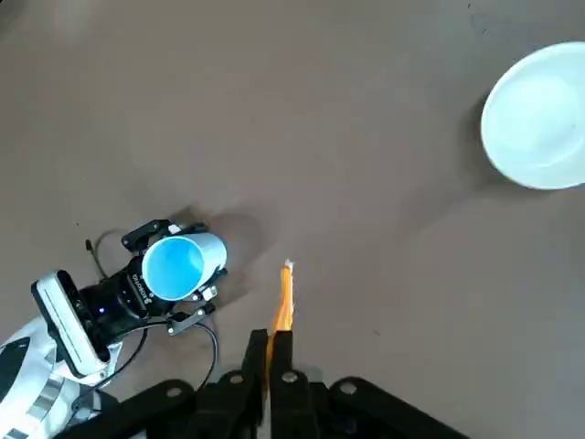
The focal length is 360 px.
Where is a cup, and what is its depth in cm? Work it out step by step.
Pixel: (174, 266)
Edges: (148, 286), (217, 236)
Size in pixels = sqrt((217 - 148)^2 + (286 - 236)^2) = 85 px
True size: about 9.8 cm
Depth = focal length * true size / size in pixels = 360 * 9.8 / 85 = 41.5 cm
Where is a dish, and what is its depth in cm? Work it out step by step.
Pixel: (540, 118)
Edges: (532, 53), (532, 187)
Size in pixels = 187 - 53 = 134 px
True size: about 11.4 cm
Depth = focal length * true size / size in pixels = 360 * 11.4 / 134 = 30.6 cm
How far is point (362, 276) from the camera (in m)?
0.425
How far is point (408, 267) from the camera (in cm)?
40.8
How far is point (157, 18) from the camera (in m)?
0.429
